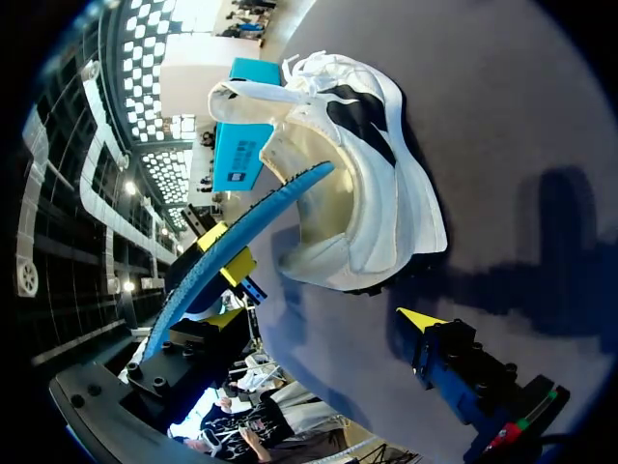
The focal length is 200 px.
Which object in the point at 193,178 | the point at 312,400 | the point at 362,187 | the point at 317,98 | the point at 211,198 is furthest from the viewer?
the point at 211,198

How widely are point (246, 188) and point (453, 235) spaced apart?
66.3 centimetres

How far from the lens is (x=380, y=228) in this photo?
120mm

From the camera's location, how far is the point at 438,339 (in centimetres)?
6.2

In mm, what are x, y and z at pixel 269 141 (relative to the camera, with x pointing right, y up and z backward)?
(-47, 85, -163)

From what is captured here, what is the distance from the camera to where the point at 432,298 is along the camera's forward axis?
0.526 feet

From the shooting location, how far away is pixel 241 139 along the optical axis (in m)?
0.422

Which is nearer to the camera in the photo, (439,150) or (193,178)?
(439,150)

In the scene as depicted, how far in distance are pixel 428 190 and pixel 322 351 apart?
0.328 metres

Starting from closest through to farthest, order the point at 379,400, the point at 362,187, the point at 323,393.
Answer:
the point at 362,187, the point at 379,400, the point at 323,393

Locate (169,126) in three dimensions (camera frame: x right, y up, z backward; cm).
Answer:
(-472.3, 344.3, -423.3)

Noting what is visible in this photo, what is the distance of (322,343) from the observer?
0.337 m

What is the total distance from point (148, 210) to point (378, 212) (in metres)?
8.542

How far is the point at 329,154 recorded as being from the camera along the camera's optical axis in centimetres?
13.3

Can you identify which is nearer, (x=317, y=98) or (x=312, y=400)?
(x=317, y=98)

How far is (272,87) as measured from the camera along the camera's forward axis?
0.394ft

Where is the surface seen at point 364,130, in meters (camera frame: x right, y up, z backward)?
(0.030, 0.077, -0.130)

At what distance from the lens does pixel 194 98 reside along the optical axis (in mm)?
3599

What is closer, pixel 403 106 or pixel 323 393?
pixel 403 106

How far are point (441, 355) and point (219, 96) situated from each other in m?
0.219

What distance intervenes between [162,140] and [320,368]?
7.570m

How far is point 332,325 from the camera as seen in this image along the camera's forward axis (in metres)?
0.304

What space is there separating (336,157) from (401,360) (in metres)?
0.216
